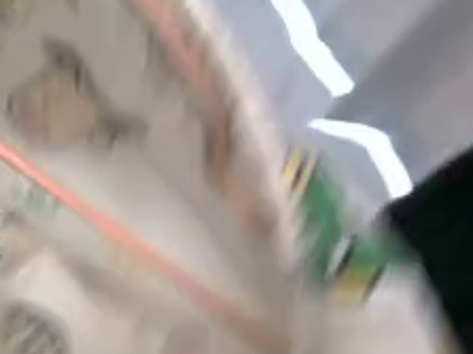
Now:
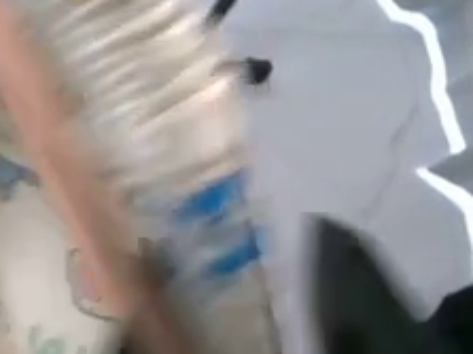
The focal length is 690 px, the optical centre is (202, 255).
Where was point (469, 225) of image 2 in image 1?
[374, 156]
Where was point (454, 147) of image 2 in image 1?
[338, 89]
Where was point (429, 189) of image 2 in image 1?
[327, 136]
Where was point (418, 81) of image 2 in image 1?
[284, 37]
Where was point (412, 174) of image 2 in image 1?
[308, 127]
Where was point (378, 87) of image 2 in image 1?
[248, 55]
